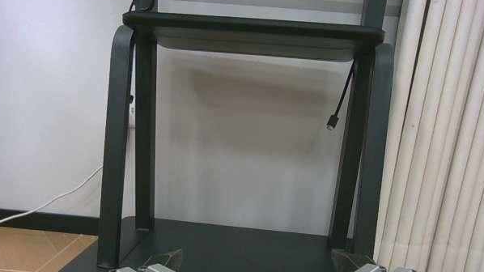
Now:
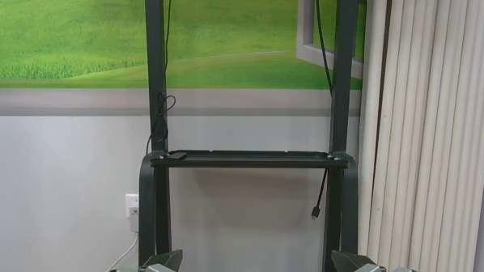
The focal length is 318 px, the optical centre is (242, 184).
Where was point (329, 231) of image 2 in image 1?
[347, 152]
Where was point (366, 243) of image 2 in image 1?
[392, 172]
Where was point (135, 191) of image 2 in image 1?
hidden
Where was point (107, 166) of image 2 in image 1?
[87, 58]
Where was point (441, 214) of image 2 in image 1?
out of view
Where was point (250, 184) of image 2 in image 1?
[256, 95]
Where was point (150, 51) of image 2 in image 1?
out of view
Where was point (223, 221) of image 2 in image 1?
[220, 138]
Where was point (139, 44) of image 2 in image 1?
out of view
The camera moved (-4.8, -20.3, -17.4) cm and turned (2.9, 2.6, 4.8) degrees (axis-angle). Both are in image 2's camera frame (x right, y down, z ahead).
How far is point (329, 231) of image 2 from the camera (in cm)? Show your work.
Same point in image 1: (347, 152)
Lens distortion: small
Corrected for the turn = (347, 152) rotated by (-2.9, -2.6, -4.8) degrees = (329, 161)
Parallax in y = 161 - 231 = -70 px
Pixels from centre = 161 - 184 = -23 px
Depth = (focal length * move down - pixels from centre * move ahead) / parallax = (318 * (-20.3) - (-23) * (-17.4)) / (-70) = (-6455.4 - 400.2) / (-70) = -6855.6 / (-70) = 97.9 cm
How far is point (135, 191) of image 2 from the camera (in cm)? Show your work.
Same point in image 1: hidden, so can't triangulate
Estimated depth ≈ 104.6 cm
